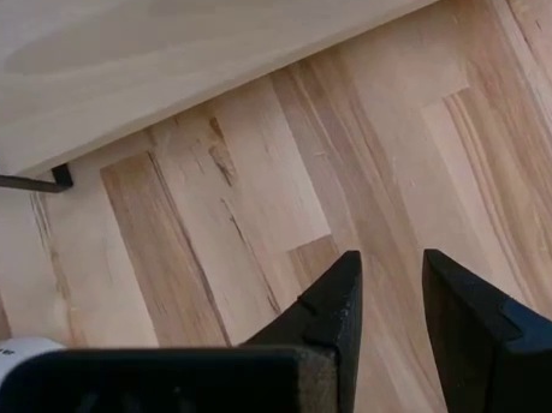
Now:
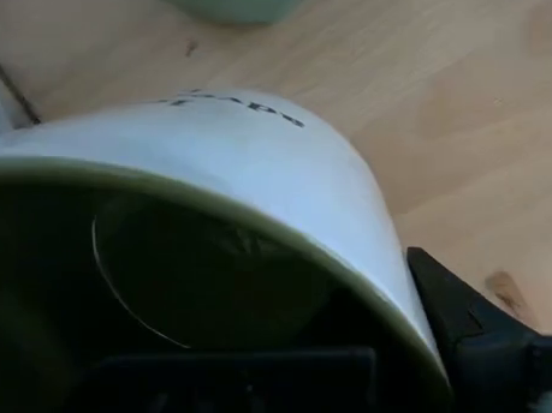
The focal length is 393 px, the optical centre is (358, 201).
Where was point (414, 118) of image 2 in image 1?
[148, 5]
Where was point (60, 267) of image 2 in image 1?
out of view
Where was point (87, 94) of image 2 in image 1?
out of view
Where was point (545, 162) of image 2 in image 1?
[218, 43]
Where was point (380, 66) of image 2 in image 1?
out of view
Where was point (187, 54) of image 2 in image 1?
out of view
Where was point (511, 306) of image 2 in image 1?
[227, 173]
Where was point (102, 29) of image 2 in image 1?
out of view
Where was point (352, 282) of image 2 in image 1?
on the gripper
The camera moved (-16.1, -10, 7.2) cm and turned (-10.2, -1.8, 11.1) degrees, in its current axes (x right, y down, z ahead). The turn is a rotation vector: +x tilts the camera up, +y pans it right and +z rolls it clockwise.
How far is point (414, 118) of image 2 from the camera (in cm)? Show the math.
Same point in image 1: (148, 5)
Lens distortion: small
With the camera's turn undone = (148, 5) rotated by (10.2, 1.8, -11.1) degrees = (100, -37)
Shift in x = 100 - 414 = -314 px
Pixels from centre = 100 - 358 = -258 px
Depth = (focal length · move right - pixels from centre · move ahead) / shift = (393 · (-16.1) - (-258) · 7.2) / (-314) = (-6327.3 - (-1857.6)) / (-314) = -4469.7 / (-314) = 14.2 cm
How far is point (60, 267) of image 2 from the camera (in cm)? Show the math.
Same point in image 1: out of view, so can't triangulate
Estimated depth ≈ 10.8 cm
